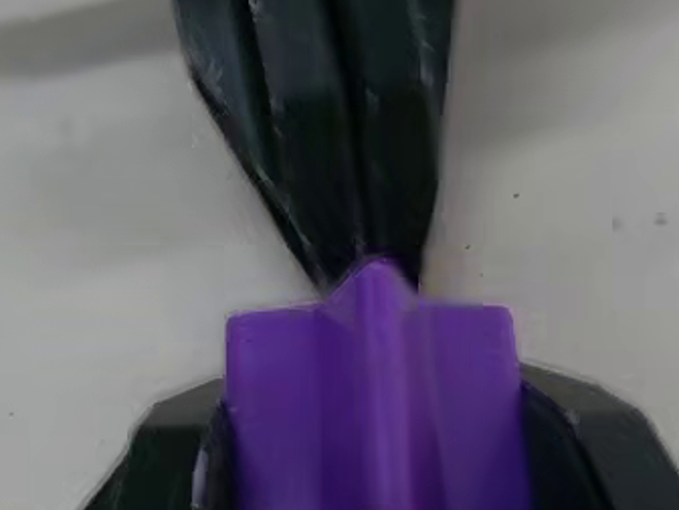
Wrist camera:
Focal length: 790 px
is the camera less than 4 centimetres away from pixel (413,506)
No.
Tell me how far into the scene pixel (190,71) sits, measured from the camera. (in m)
0.095 metres.
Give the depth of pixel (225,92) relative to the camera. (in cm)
9.1 centimetres.
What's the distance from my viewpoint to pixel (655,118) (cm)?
12.6 centimetres.
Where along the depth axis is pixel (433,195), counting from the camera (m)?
0.092 metres.
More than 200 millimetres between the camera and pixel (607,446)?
No.
